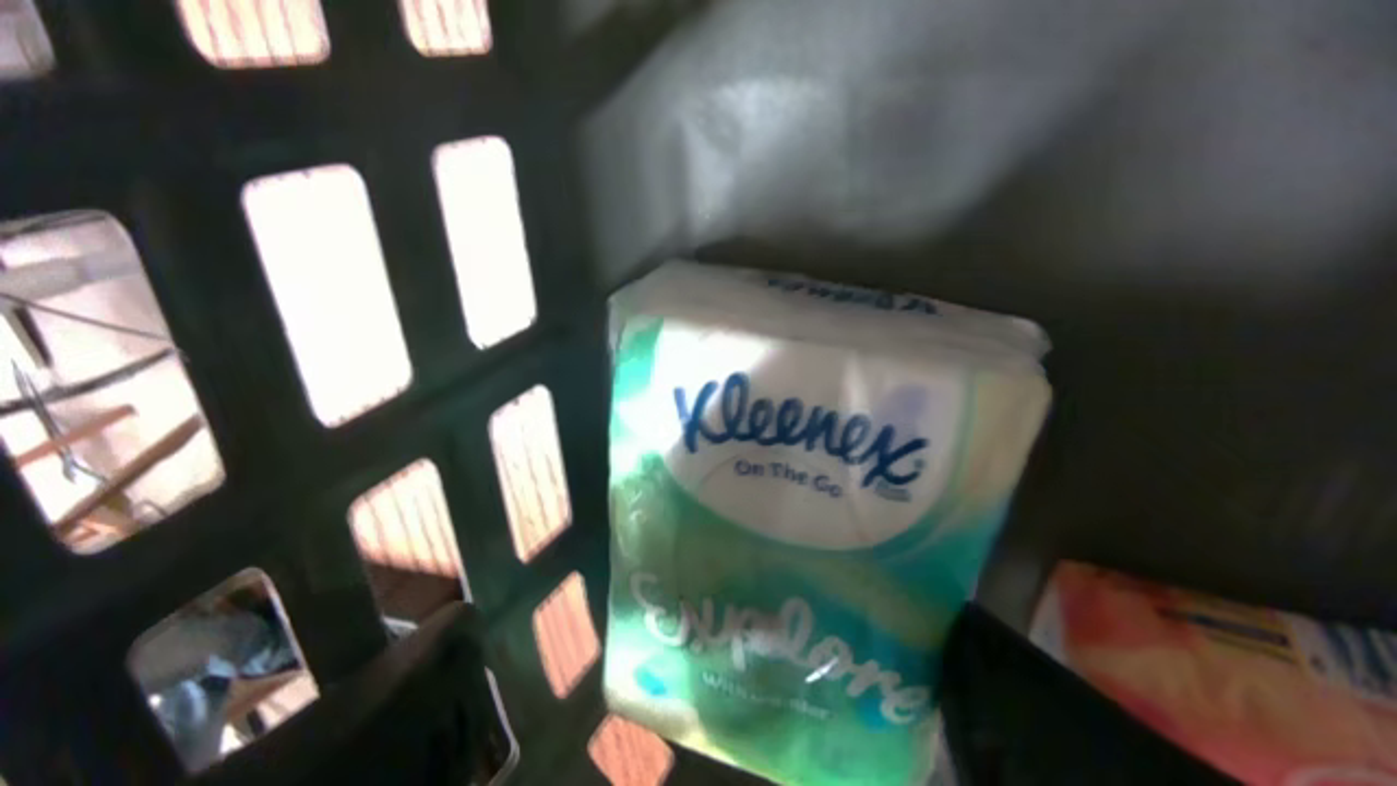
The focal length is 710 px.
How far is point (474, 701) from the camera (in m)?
0.097
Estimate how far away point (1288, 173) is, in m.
0.079
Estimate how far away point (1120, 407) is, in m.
0.097
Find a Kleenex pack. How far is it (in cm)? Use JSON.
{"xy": [832, 407], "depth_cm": 8.0}
